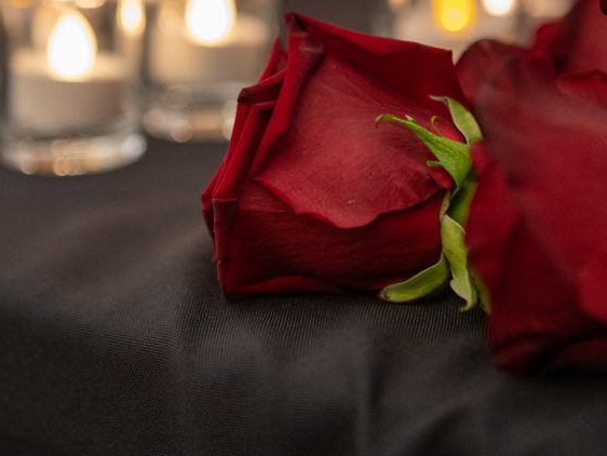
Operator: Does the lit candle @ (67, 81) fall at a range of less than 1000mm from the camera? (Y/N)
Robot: Y
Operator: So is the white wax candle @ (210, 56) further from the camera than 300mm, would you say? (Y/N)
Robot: Y
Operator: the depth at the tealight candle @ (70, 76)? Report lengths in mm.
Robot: 500mm
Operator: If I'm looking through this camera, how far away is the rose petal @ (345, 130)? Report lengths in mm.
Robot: 368mm
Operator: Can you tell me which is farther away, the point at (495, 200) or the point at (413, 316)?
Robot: the point at (413, 316)
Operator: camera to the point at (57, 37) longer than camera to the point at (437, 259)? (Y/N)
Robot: Y
